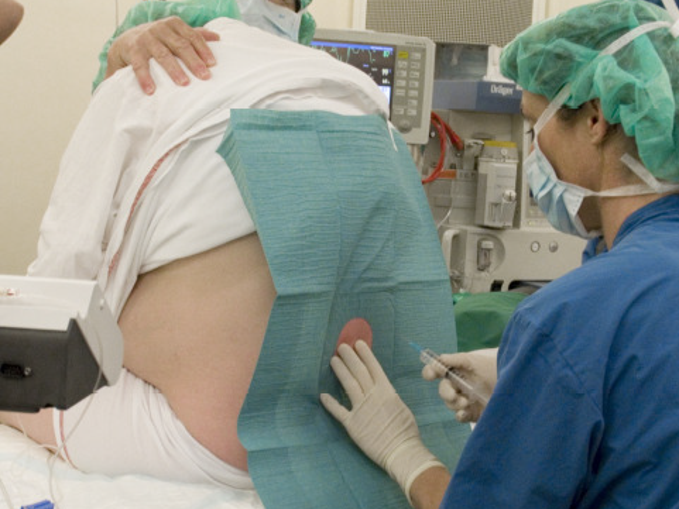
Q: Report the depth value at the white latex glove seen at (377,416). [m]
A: Its depth is about 1.50 m.
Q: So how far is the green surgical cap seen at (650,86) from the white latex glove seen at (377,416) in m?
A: Straight line: 0.49 m.
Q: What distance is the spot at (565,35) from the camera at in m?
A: Maybe 1.35 m.
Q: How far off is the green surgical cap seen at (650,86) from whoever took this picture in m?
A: The depth is 1.26 m.
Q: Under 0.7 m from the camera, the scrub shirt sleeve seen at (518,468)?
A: no
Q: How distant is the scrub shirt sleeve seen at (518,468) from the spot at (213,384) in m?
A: Around 0.38 m.
